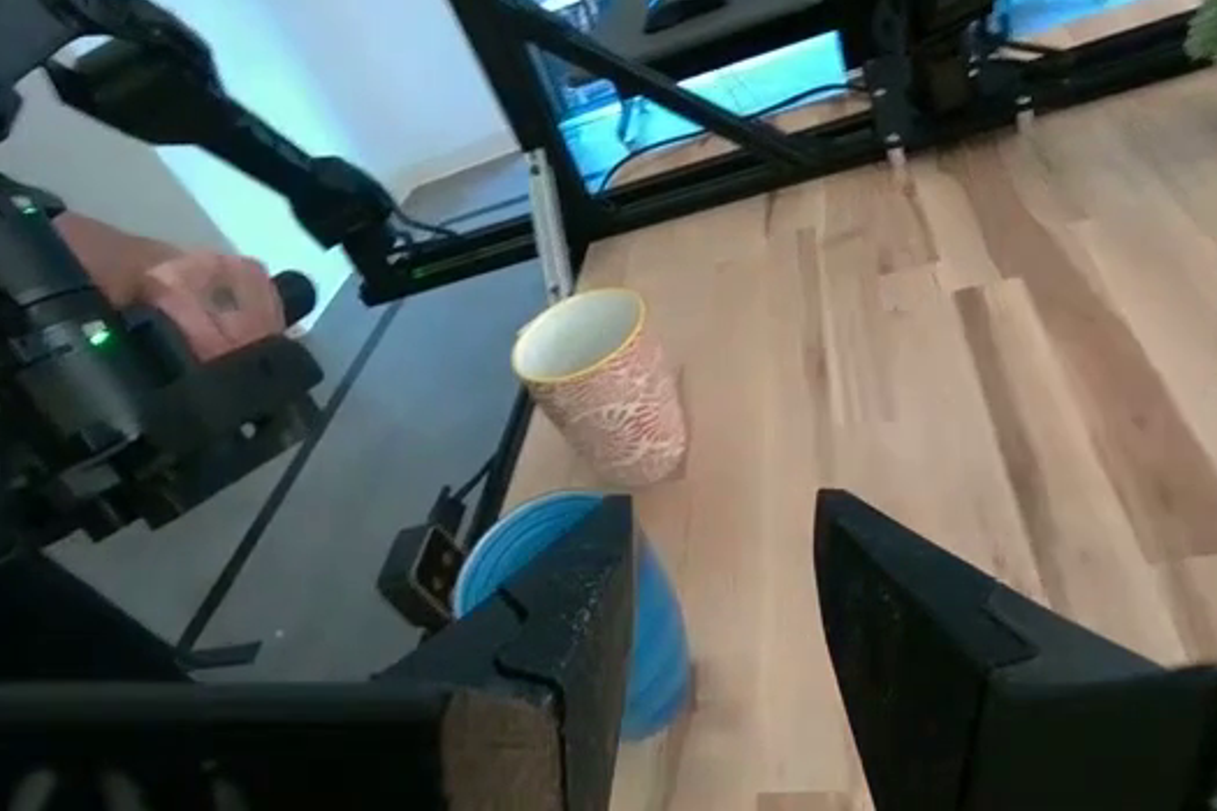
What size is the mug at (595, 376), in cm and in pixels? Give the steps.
Real size ≈ 12.7 cm
Edges: (563, 299), (641, 485)
Apparent size = √((641 − 563)² + (485 − 299)²) = 202 px
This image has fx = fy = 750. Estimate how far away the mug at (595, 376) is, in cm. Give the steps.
Depth = focal length × real size ÷ apparent size = 750 × 12.7 ÷ 202 = 47.2 cm
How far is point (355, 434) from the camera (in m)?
2.370
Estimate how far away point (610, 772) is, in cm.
8.4
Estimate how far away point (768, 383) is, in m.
0.512
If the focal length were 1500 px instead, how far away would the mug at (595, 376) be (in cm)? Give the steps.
Depth = focal length × real size ÷ apparent size = 1500 × 12.7 ÷ 202 = 94.3 cm
